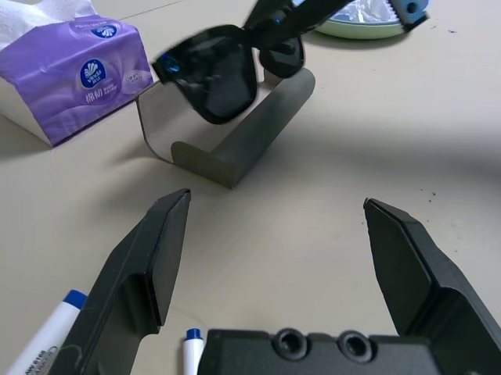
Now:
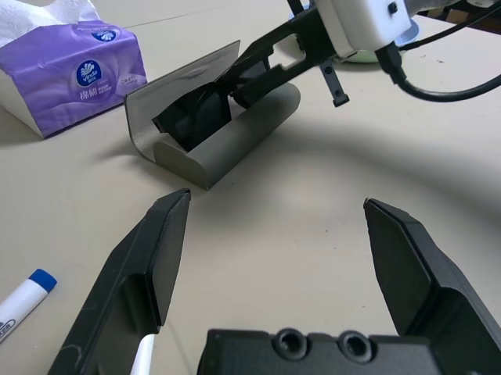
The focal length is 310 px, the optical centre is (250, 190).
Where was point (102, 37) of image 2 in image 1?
[103, 33]
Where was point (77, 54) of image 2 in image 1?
[79, 54]
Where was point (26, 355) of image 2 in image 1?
out of view
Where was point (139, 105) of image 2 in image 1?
[151, 103]
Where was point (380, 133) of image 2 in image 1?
[400, 114]
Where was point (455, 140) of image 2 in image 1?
[481, 116]
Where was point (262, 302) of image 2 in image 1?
[308, 305]
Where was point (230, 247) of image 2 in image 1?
[265, 248]
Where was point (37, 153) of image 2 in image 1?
[47, 163]
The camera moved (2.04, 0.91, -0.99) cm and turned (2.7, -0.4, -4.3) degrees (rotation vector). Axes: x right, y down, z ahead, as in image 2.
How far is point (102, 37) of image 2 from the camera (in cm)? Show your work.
In image 1: (103, 33)
Lens distortion: small
With the camera's turn undone = (103, 33) rotated by (-2.7, 0.4, 4.3) degrees = (120, 41)
Disparity in x = 120 − 102 = 18 px
Pixels from centre = 120 − 250 = -130 px
Depth = (focal length × move right − pixels from centre × move ahead) / disparity = (310 × 2.04 − (-130) × (-0.99)) / 18 = (632.4 − 128.7) / 18 = 503.7 / 18 = 28.0 cm
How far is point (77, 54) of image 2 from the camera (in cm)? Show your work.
In image 1: (79, 54)
Lens distortion: small
With the camera's turn undone = (79, 54) rotated by (-2.7, 0.4, 4.3) degrees = (95, 60)
Disparity in x = 95 − 77 = 18 px
Pixels from centre = 95 − 250 = -155 px
Depth = (focal length × move right − pixels from centre × move ahead) / disparity = (310 × 2.04 − (-155) × (-0.99)) / 18 = (632.4 − 153.45) / 18 = 478.95 / 18 = 26.6 cm
